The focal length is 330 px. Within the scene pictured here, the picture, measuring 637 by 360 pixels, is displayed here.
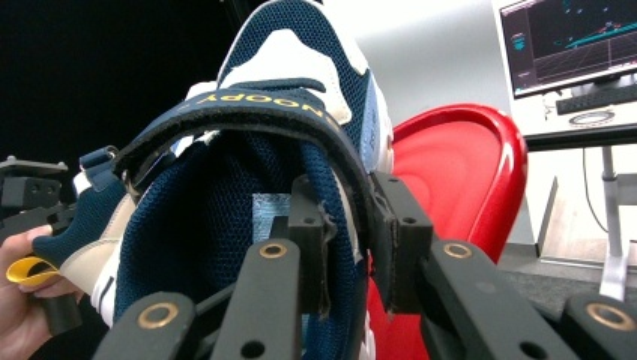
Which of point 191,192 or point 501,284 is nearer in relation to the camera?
point 501,284

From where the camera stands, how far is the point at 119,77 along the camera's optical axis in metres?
1.07

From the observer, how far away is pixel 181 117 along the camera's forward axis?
0.08 m

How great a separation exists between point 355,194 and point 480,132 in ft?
0.59

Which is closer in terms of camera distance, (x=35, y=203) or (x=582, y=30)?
(x=35, y=203)

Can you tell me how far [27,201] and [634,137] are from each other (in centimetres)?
106.3

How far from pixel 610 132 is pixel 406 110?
0.93 metres

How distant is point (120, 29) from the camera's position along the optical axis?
1.07 metres

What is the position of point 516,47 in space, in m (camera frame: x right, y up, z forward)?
(0.776, 0.519, 1.269)

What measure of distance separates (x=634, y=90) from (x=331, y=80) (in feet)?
4.70

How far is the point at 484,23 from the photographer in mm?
1294

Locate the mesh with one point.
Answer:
[226, 195]

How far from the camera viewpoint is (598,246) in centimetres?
149.1

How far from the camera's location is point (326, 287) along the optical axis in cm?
8.1

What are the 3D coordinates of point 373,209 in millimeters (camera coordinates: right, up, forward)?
(15, -8, 90)

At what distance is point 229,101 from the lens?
0.267 feet

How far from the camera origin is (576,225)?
5.467ft

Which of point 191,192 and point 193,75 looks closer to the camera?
point 191,192
